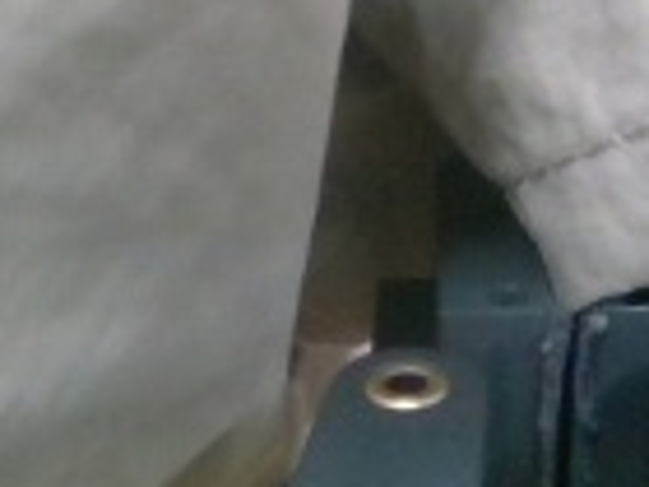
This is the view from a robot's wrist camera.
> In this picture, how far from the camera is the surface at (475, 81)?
84mm
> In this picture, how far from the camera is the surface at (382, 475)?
64mm
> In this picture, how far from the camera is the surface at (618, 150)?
78mm
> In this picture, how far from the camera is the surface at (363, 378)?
74mm
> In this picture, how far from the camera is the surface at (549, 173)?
82mm
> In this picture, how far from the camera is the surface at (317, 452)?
67mm
